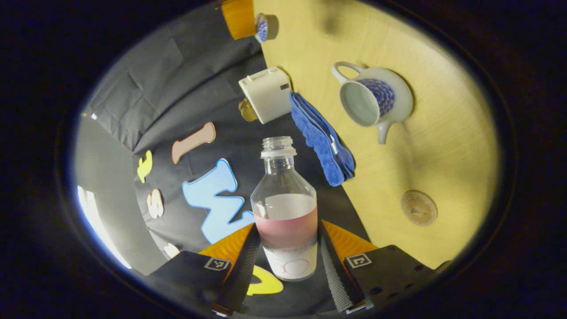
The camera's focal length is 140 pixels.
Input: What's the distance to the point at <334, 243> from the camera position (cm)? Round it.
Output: 9
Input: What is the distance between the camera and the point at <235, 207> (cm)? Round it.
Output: 51
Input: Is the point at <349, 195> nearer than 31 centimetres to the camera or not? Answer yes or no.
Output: no
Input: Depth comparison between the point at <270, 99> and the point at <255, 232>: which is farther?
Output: point at <270, 99>
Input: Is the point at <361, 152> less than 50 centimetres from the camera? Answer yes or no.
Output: yes
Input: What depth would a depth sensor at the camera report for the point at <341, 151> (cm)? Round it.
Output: 41
